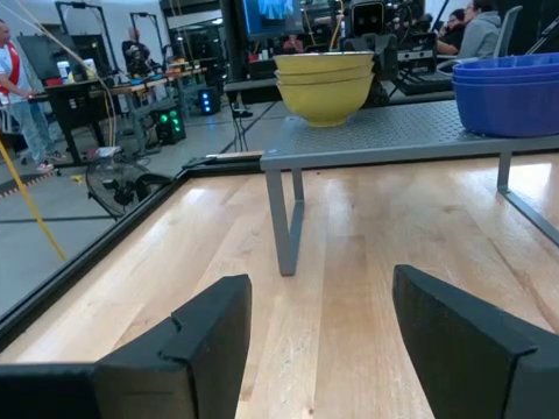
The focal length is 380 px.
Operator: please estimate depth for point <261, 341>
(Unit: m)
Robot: 0.329 metres.
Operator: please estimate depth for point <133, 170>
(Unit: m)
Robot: 2.510 metres.
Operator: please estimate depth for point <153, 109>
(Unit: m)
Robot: 4.468 metres.
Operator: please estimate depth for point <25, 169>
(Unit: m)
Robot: 4.585 metres.
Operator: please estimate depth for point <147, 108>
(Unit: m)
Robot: 4.401 metres.
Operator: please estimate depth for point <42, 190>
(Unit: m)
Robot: 4.025 metres.
